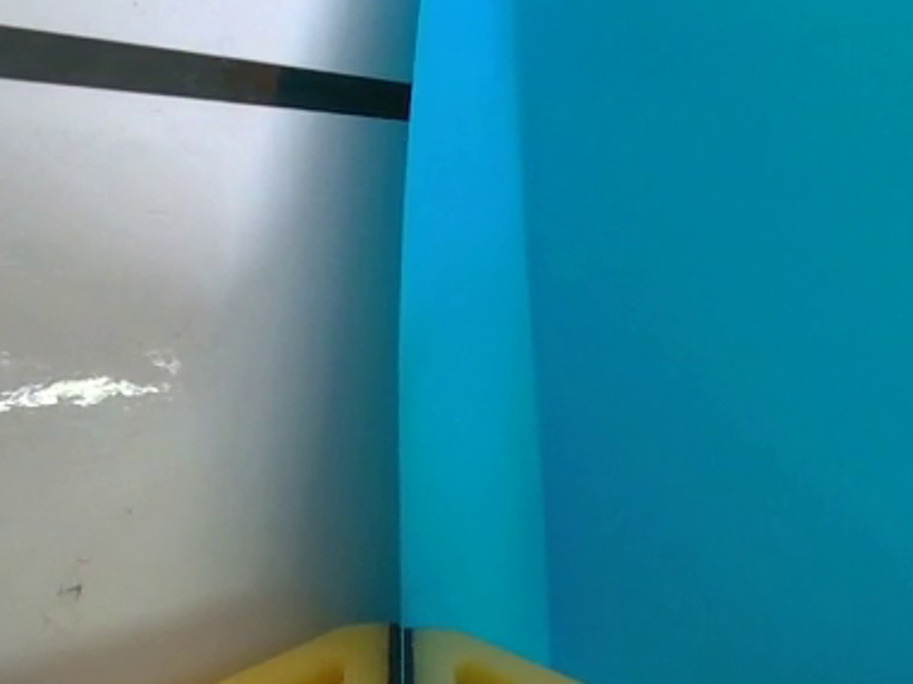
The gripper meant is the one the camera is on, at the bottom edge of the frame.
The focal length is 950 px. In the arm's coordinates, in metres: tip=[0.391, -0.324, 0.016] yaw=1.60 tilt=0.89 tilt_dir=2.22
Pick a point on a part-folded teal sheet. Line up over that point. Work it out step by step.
Part-folded teal sheet: pixel (782, 290)
Where the gripper would land: (363, 661)
Offset right in the picture ≈ 0.035 m
Offset up in the picture ≈ 0.038 m
Picture right, in the arm's axes = (cos(yaw), sin(yaw)) = (cos(1.60), sin(1.60)) = (-0.029, 1.000)
Picture up, in the arm's axes = (-sin(yaw), cos(yaw)) = (-1.000, -0.029)
Move = offset right · picture right + offset up · picture up = 0.035 · (-0.029, 1.000) + 0.038 · (-1.000, -0.029) = (-0.039, 0.034) m
Goal = tip + move = (0.391, -0.324) + (-0.039, 0.034) = (0.352, -0.290) m
Length of the move = √((-0.039)² + 0.034²) = 0.052 m
Lined up before moving (within 0.02 m)? 0.052 ≥ 0.02, so no
